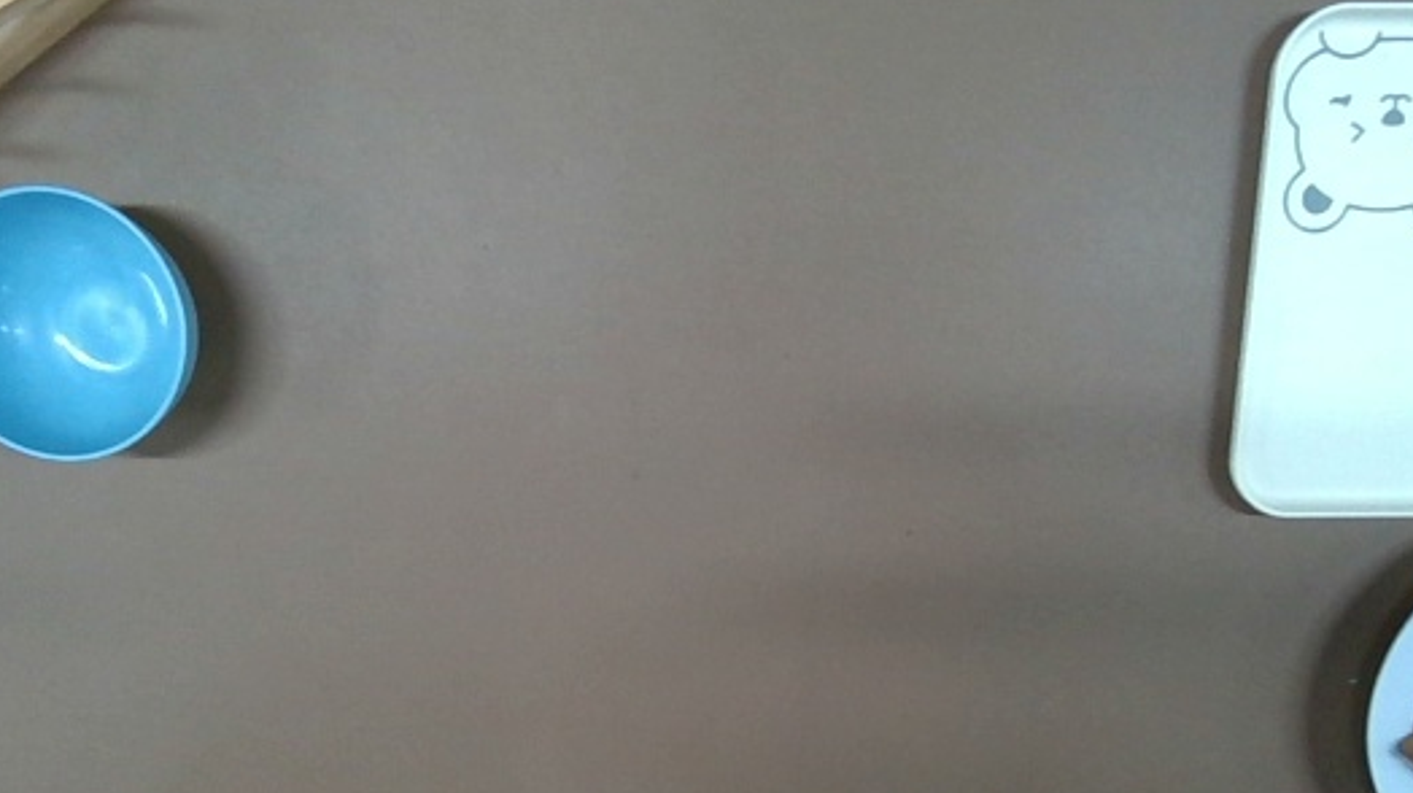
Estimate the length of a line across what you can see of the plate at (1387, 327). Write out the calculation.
Actual span ≈ 26.8 cm
Edges: (1381, 4), (1381, 513)
Span in the image = 513 - 4 = 509 px
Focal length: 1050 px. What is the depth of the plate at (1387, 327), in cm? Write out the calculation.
Depth = focal length × actual span / span in the image = 1050 × 26.8 / 509 = 55.3 cm
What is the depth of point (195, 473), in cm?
58.5
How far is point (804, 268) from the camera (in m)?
0.562
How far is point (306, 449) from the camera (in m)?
0.582
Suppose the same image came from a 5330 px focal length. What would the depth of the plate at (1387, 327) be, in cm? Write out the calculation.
Depth = focal length × actual span / span in the image = 5330 × 26.8 / 509 = 280.6 cm
